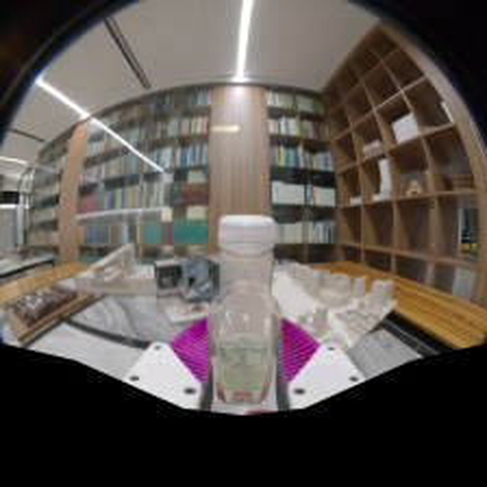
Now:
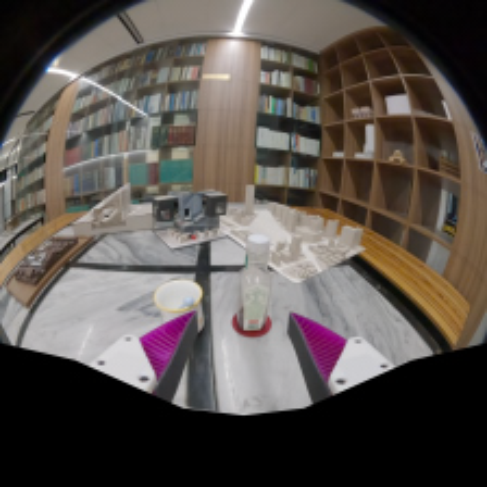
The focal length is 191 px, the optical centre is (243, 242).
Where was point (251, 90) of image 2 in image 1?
[261, 141]
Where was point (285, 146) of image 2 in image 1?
[301, 200]
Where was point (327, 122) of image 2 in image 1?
[340, 168]
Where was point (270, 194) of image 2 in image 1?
[290, 253]
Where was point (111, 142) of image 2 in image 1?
[124, 195]
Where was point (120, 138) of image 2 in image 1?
[133, 192]
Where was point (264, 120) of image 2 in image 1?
[277, 174]
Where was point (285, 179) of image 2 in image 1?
[304, 235]
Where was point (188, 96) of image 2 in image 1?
[199, 151]
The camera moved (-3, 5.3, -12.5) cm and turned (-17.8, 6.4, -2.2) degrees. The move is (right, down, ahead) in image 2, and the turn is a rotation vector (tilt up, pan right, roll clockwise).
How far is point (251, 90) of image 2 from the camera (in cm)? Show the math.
Match in image 1: (261, 141)
Lens distortion: too large to triangulate
Depth by eye ~ 186.2 cm
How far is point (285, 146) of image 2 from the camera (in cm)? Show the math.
Match in image 1: (301, 200)
Lens distortion: too large to triangulate
Depth by eye ~ 226.4 cm
